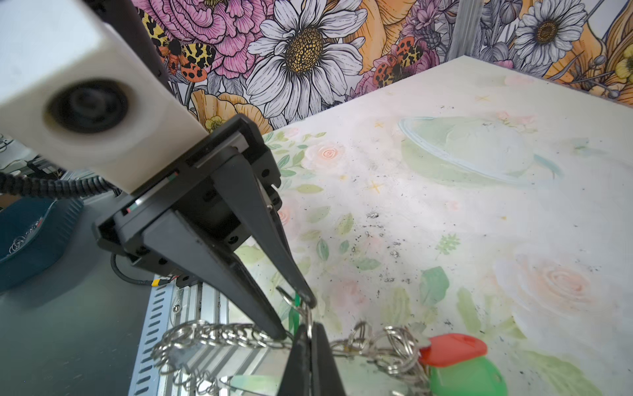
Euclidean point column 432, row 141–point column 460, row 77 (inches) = 10.2
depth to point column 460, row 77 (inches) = 21.5
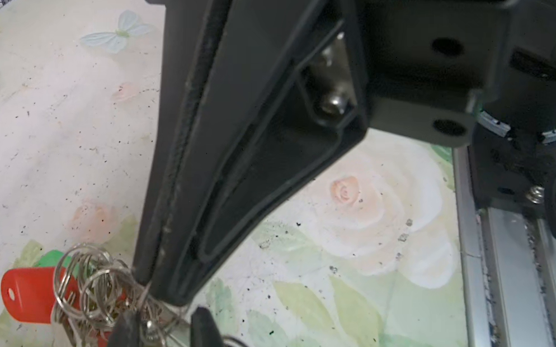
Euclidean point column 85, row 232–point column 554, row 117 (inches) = 15.6
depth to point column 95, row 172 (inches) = 13.9
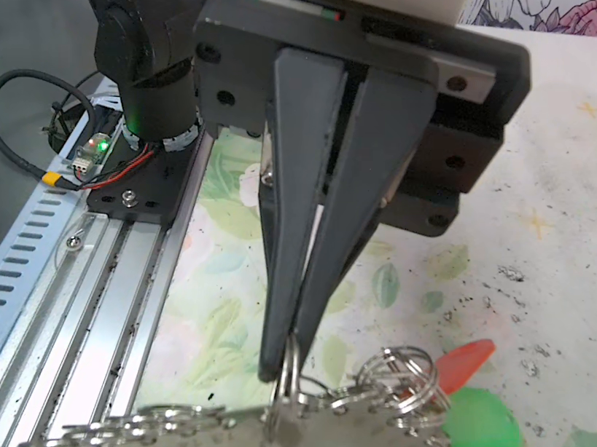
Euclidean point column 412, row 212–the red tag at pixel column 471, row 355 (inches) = 6.8
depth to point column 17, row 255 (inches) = 13.8
